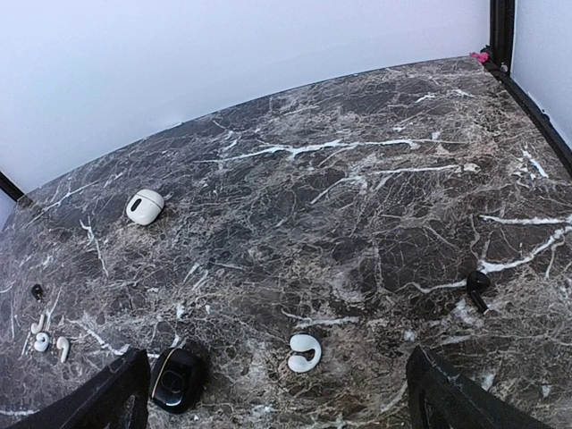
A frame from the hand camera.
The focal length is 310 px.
In the left-right direction, the white charging case at column 146, row 206 is displaced from the claw by six inches to the left.
From where the picture was taken, the white hook-shaped bud at column 37, row 328 is about twelve inches away.
Taken left-right from the claw, the black earbud at column 477, row 281 is located five inches to the right.
